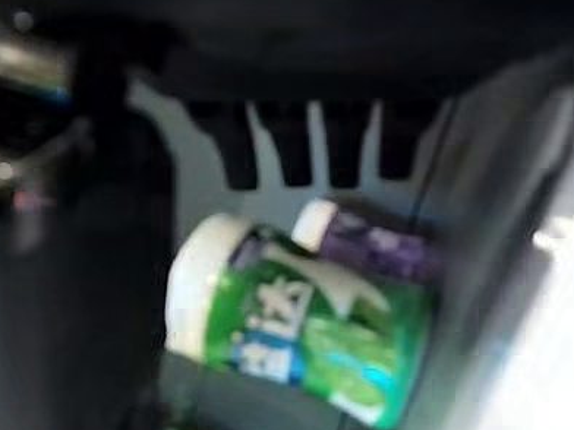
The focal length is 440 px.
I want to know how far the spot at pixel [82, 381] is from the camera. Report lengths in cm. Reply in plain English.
Somewhere near 7.8cm.
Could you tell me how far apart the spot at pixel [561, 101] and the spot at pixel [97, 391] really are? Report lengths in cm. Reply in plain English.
Straight line: 9.4cm.
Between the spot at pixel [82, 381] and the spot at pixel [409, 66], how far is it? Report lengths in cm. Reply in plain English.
About 7.3cm.
